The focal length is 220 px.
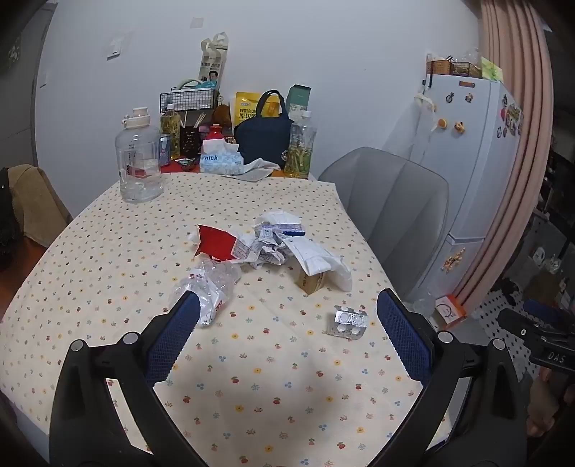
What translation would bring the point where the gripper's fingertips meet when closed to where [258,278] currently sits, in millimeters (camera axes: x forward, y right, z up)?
(182, -42, -35)

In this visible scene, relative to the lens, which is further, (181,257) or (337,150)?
(337,150)

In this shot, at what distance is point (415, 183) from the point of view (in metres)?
0.61

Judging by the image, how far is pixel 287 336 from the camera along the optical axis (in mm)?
236

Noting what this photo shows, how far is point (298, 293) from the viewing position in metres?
0.30

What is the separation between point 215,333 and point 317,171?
42.76 inches

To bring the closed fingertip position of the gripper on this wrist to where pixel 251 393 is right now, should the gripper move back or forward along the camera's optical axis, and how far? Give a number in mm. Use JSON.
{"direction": "forward", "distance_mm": 39}

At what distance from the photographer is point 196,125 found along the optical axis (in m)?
0.80

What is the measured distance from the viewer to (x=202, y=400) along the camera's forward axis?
0.498 ft

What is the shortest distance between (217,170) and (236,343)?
53.6 cm

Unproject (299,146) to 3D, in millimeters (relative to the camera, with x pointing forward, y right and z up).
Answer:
(679, 40, 269)

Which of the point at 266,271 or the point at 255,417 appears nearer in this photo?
the point at 255,417

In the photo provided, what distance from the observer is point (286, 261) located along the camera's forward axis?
1.165 feet

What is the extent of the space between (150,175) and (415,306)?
1237 millimetres

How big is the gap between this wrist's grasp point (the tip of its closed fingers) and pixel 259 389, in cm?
13.3

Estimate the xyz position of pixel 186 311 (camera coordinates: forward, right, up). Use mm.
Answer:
(87, -45, -37)

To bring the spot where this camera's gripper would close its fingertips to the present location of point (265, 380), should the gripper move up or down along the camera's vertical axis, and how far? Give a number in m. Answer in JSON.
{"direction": "down", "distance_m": 0.117}

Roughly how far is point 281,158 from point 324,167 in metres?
0.48

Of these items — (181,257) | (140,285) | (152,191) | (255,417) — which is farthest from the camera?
(152,191)

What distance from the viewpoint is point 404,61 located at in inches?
33.91

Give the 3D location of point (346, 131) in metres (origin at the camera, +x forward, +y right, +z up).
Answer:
(1.083, 0.322, 0.532)

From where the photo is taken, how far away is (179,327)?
0.08 metres

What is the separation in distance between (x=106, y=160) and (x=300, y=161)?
44.08 inches

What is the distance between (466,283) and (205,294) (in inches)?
63.61

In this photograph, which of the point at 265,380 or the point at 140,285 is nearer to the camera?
the point at 265,380

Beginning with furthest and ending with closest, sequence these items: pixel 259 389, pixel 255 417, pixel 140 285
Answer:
pixel 140 285, pixel 259 389, pixel 255 417

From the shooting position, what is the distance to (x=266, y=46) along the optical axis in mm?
786
